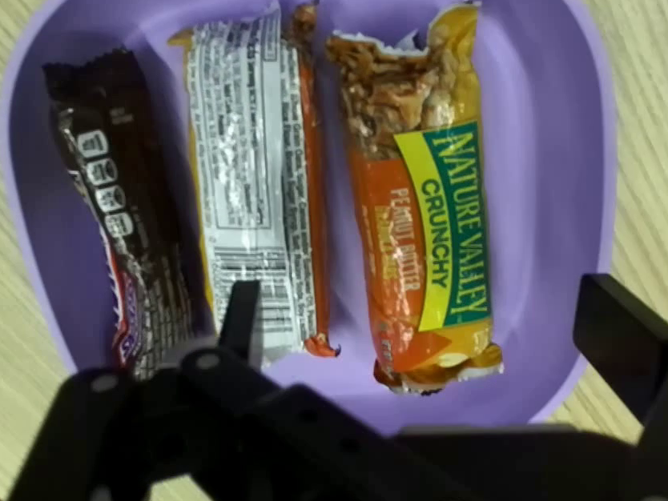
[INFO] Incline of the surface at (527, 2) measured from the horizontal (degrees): 70
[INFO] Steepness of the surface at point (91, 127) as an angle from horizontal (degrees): 29
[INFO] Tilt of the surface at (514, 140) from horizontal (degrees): 7
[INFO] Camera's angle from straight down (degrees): 23
